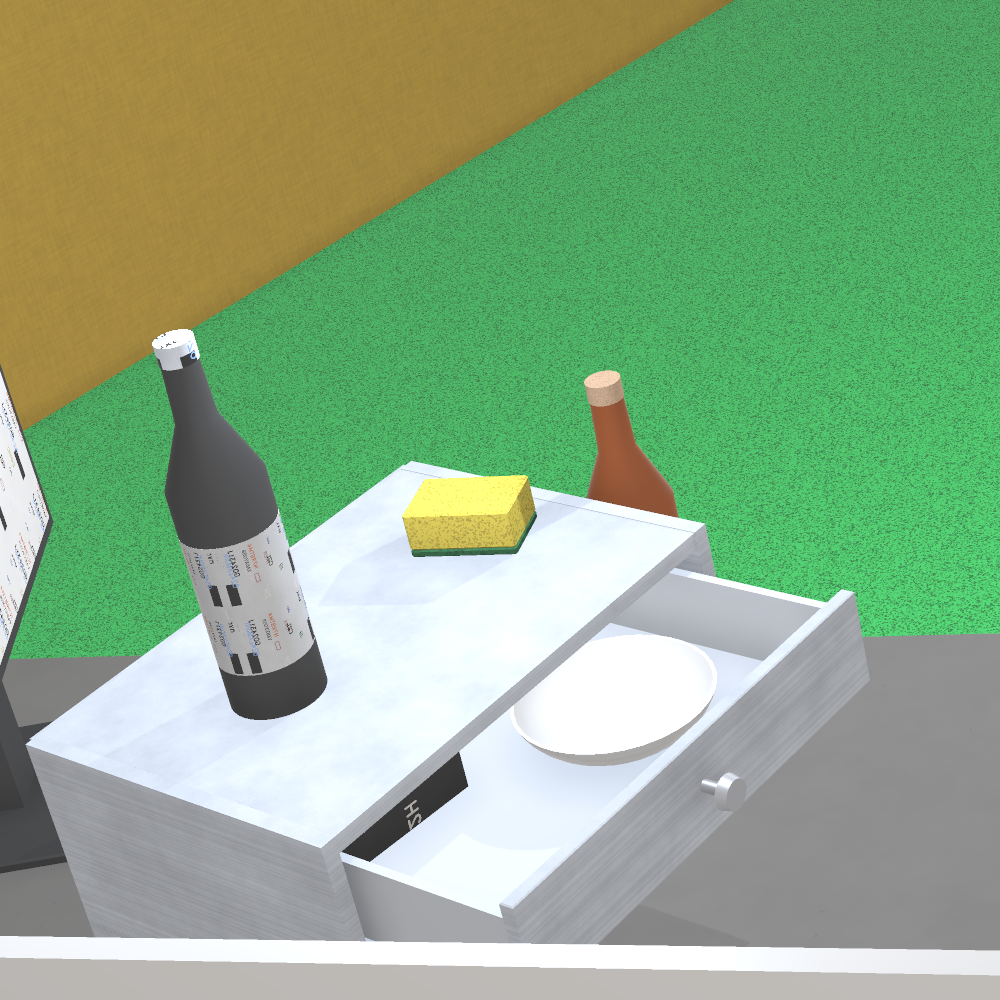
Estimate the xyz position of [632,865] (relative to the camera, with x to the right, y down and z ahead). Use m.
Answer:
(0.092, 0.253, 1.847)

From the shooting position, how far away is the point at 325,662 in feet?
6.71

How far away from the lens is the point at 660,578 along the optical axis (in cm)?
207.4

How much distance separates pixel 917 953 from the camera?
1.42 meters

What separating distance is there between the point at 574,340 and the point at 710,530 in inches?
31.35

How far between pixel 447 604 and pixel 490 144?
3735mm

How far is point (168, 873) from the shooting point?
6.524 ft

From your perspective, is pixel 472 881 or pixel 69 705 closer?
pixel 472 881

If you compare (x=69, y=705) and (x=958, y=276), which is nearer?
(x=69, y=705)

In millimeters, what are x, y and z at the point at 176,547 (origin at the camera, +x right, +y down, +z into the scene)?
(-536, 79, 4420)

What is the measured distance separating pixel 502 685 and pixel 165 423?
2968 millimetres

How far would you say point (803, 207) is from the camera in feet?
16.70

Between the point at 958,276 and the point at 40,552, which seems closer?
the point at 40,552

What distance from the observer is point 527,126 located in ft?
18.99

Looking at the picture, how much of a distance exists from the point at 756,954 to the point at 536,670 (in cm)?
55.1

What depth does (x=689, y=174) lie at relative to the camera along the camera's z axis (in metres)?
5.36

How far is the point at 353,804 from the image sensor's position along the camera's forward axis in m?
1.87
